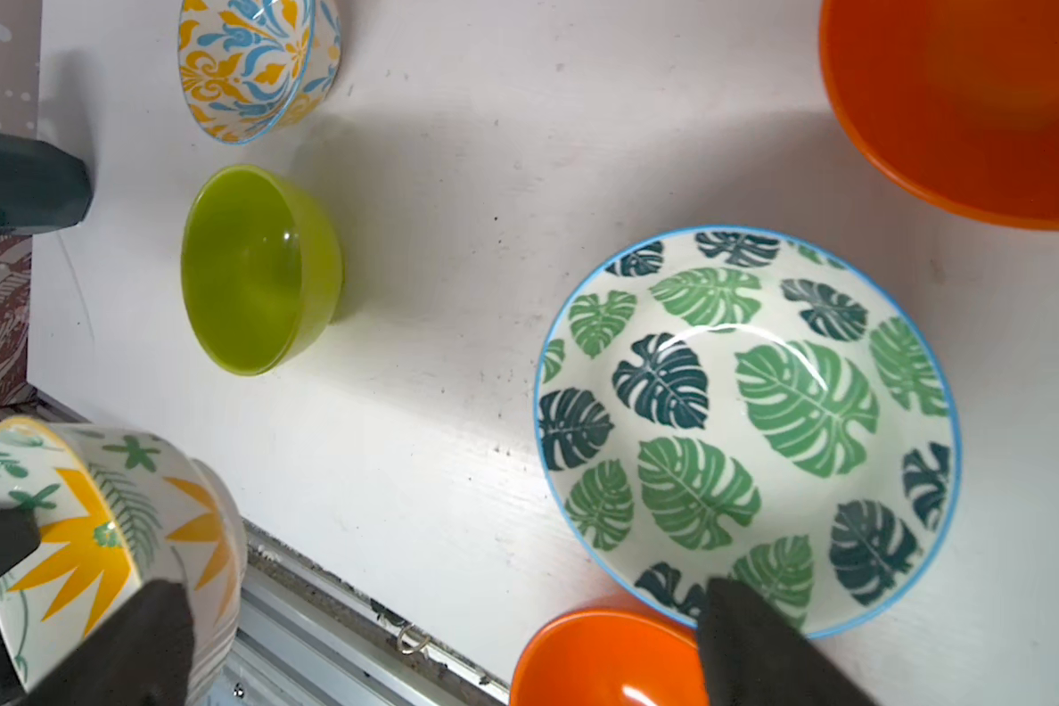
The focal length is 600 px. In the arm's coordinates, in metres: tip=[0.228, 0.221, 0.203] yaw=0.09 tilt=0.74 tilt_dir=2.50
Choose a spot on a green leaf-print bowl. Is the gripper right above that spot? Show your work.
Green leaf-print bowl: pixel (746, 428)
Where the gripper would land: (689, 414)
Gap right in the image ≈ 0.020 m
Gap up in the image ≈ -0.002 m
Image right, in the arm's axes = (cos(yaw), sin(yaw)) = (cos(0.09), sin(0.09)) = (0.996, 0.090)
Image up, in the arm's axes = (-sin(yaw), cos(yaw)) = (-0.090, 0.996)
Move = gap right × image right + gap up × image up = 0.020 × (0.996, 0.090) + (-0.002) × (-0.090, 0.996) = (0.020, 0.000) m
New position = tip + move = (0.228, 0.221) + (0.020, 0.000) = (0.248, 0.221) m
Distance to move = √(0.020² + 0.000²) = 0.02000 m
Lined up (within 0.02 m)? 0.02000 ≥ 0.02, so no
